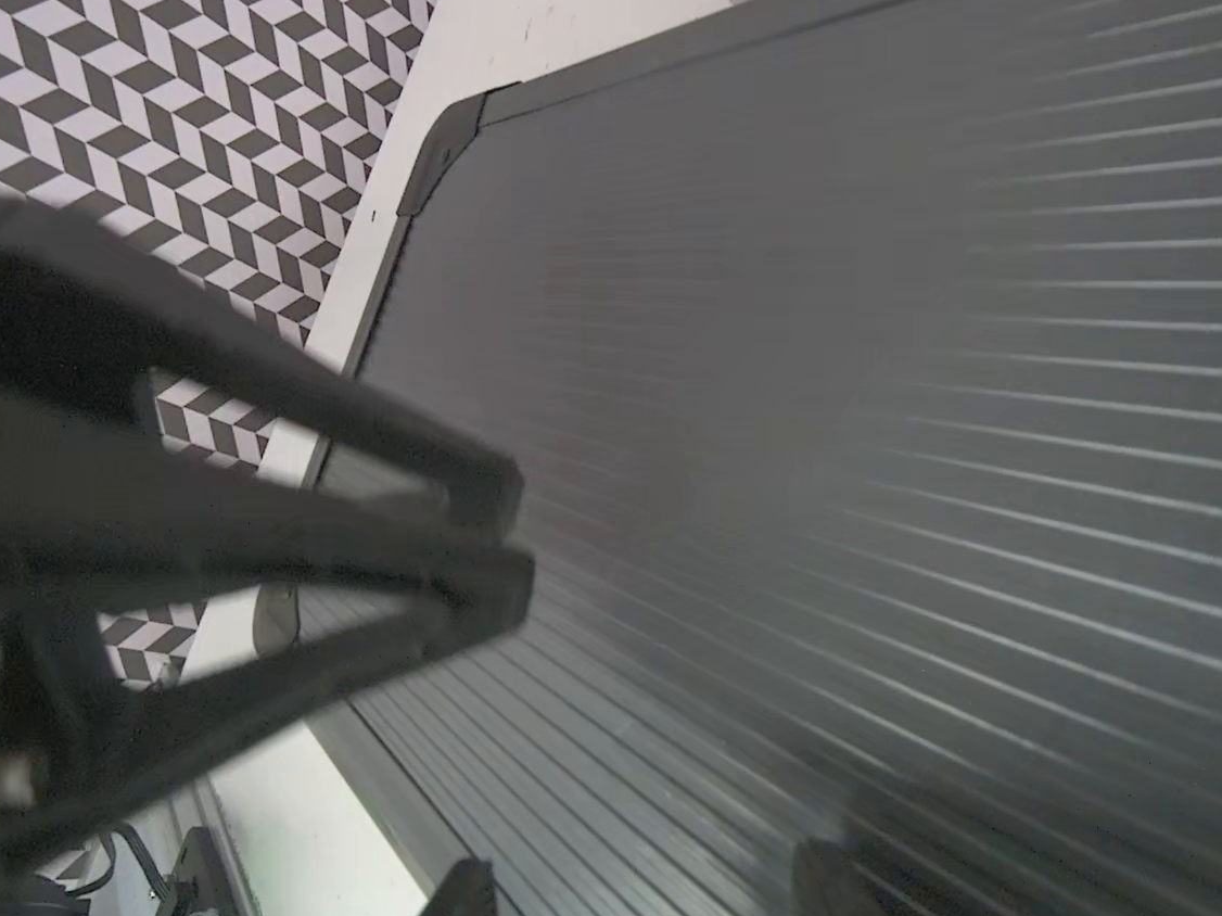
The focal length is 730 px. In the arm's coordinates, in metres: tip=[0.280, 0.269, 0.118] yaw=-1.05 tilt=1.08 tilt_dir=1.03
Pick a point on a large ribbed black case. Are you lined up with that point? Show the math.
Large ribbed black case: pixel (1005, 314)
Where the gripper would land if lowered straight down: (740, 859)
Gap right in the image ≈ 0.059 m
Gap up in the image ≈ 0.075 m
Image right, in the arm's axes = (cos(yaw), sin(yaw)) = (cos(-1.05), sin(-1.05)) = (0.498, -0.867)
Image up, in the arm's axes = (-sin(yaw), cos(yaw)) = (0.867, 0.498)
Move = gap right · image right + gap up · image up = 0.059 · (0.498, -0.867) + 0.075 · (0.867, 0.498) = (0.094, -0.014) m
Goal = tip + move = (0.280, 0.269) + (0.094, -0.014) = (0.374, 0.255) m
Distance to move = √(0.094² + (-0.014)²) = 0.095 m
Lined up (within 0.02 m)? 0.095 ≥ 0.02, so no
